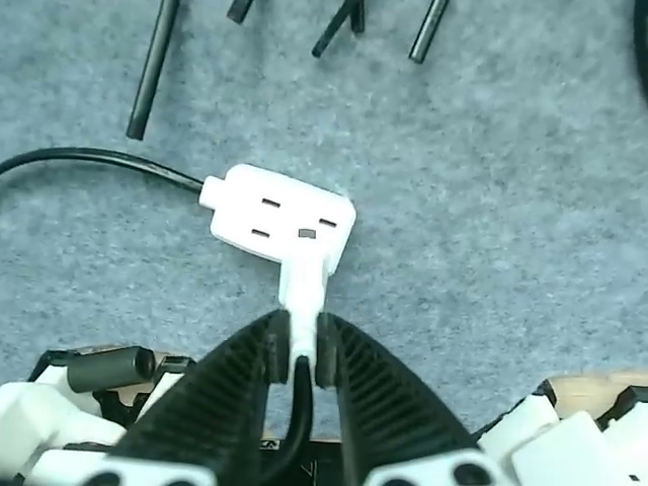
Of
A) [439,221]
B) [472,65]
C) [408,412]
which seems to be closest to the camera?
[408,412]

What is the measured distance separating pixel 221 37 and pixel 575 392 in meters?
0.22

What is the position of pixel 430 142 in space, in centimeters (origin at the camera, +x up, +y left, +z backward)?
(3.8, -3.6, -17.2)

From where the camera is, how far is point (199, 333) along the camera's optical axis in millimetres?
208

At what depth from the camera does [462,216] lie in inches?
7.25

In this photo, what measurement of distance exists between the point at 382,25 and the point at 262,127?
5.5 centimetres

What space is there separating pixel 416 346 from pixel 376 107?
10.9 centimetres

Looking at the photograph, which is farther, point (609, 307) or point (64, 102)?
point (609, 307)

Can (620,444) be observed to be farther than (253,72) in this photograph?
Yes

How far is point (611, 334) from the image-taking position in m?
0.21

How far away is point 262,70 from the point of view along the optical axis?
16.3 centimetres

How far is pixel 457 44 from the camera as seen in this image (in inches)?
6.25

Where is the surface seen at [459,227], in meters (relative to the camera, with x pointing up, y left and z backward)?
(0.007, -0.051, -0.186)

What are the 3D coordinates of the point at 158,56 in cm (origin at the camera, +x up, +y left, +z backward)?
(6.2, 5.8, -15.1)

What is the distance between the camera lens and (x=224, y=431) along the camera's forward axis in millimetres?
86

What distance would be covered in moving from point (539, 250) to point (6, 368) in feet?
0.81

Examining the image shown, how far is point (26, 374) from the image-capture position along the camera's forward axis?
0.22 meters

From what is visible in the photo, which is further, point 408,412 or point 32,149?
point 32,149

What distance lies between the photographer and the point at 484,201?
18.2 centimetres

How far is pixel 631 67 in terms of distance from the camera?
6.34 inches

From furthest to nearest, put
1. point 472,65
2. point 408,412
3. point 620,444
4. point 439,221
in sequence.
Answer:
point 620,444 → point 439,221 → point 472,65 → point 408,412

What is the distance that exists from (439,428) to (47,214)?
17.4 cm

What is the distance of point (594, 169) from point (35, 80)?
21.0 cm
